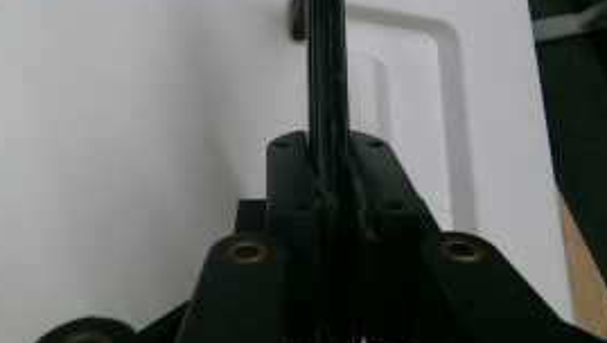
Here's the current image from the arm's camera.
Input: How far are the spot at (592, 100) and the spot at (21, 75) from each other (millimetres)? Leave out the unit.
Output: 1689
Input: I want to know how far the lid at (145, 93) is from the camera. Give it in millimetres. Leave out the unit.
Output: 164
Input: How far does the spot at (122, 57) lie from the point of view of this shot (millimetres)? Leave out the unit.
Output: 164
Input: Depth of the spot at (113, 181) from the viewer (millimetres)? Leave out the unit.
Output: 152
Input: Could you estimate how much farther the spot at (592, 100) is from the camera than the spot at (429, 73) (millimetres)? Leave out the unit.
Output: 1305
